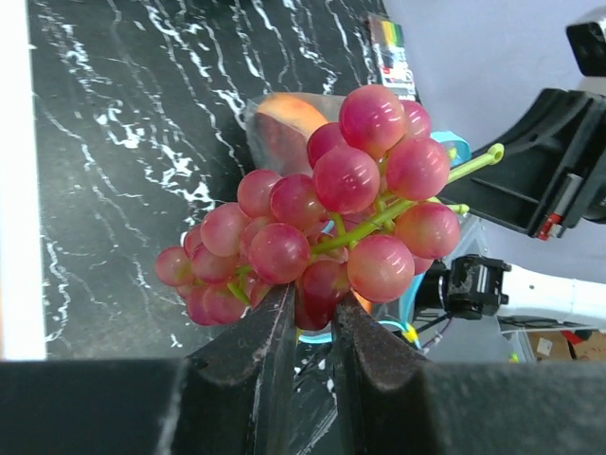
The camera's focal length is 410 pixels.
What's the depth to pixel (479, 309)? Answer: Roughly 0.553 m
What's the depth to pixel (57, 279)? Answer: Roughly 0.337 m
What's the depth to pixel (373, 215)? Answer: Roughly 0.121 m
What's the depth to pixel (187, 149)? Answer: Roughly 0.426 m
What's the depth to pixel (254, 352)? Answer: Roughly 0.079 m
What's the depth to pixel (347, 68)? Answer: Roughly 0.614 m
